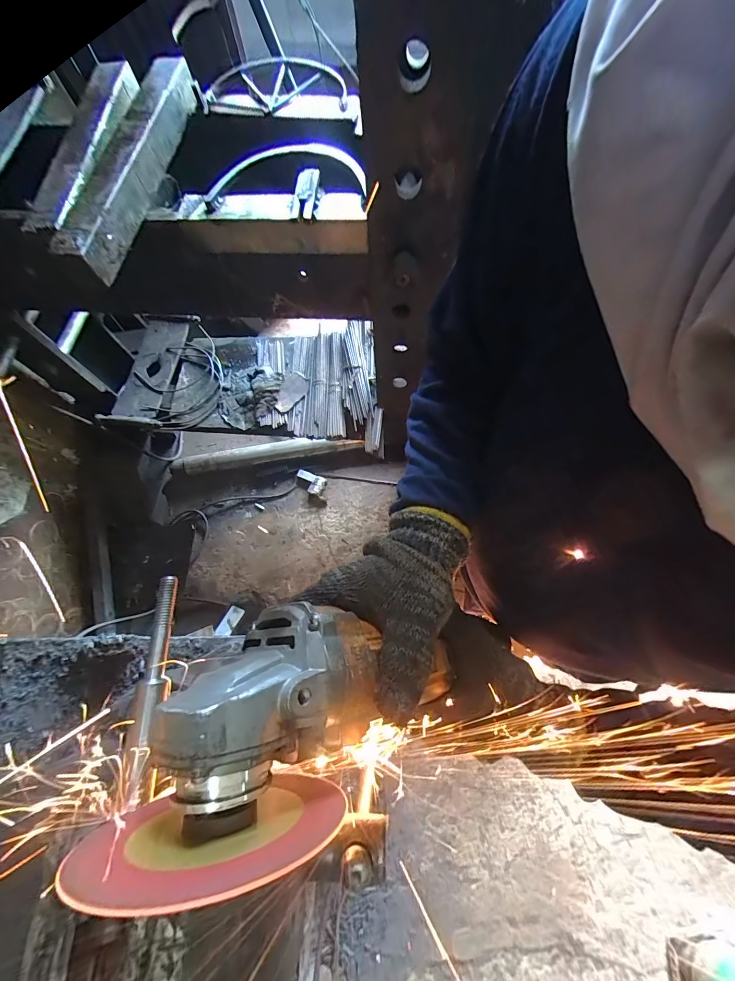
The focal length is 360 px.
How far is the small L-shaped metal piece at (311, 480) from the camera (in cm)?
138.5
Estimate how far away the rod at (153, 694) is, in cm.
18.7
